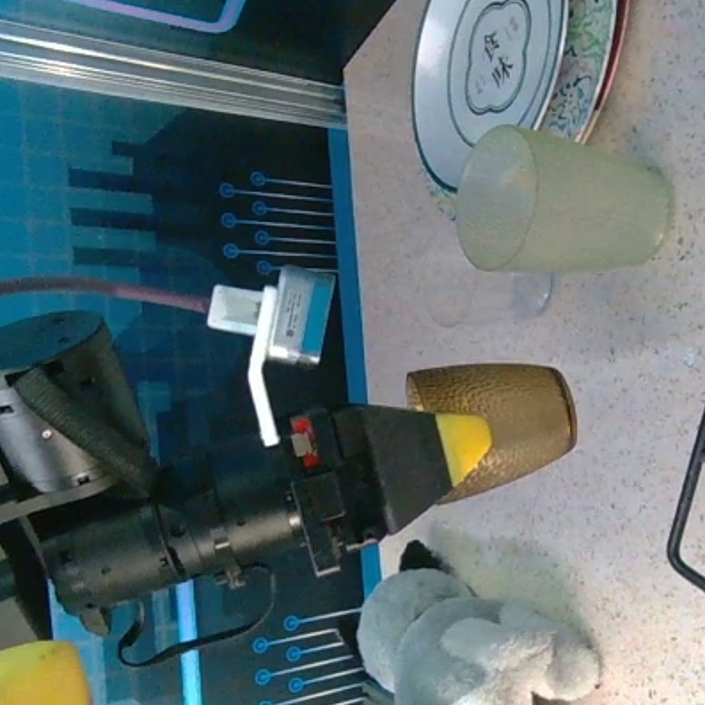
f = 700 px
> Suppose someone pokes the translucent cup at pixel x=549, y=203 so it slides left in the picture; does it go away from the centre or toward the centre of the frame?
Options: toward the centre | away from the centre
toward the centre
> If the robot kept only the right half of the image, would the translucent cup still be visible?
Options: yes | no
yes
